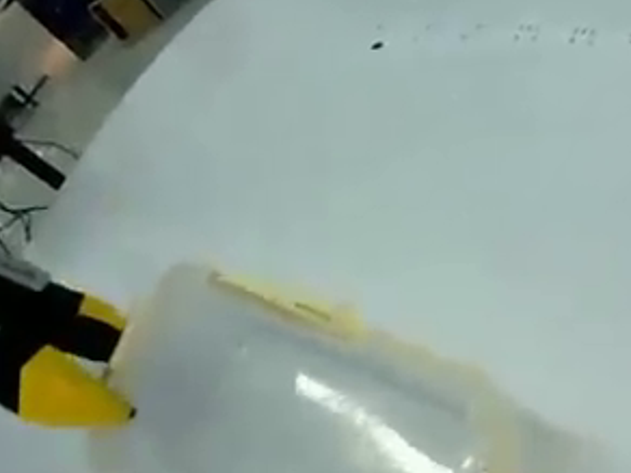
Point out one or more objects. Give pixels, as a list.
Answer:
- container (303, 456)

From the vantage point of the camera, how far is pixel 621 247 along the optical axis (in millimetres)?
176

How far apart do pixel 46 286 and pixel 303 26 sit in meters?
0.378

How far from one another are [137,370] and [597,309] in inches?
8.00

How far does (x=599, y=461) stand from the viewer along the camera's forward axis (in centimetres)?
13.4

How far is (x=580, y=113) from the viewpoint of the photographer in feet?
0.747

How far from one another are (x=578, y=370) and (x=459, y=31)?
0.911 ft

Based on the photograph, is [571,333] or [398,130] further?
[398,130]

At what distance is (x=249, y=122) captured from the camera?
393 mm

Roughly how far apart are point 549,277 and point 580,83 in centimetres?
14.2

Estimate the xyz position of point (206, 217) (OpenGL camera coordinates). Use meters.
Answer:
(-0.084, 0.017, -0.346)

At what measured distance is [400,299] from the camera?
0.724 feet

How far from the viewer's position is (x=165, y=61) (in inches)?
26.33

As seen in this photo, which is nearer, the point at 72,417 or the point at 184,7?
the point at 72,417

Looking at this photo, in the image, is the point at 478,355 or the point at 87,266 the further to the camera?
the point at 87,266

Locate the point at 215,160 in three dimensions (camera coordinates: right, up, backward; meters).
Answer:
(-0.087, 0.067, -0.387)

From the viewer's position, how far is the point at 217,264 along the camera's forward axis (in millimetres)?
308

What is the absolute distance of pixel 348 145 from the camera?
1.002 feet
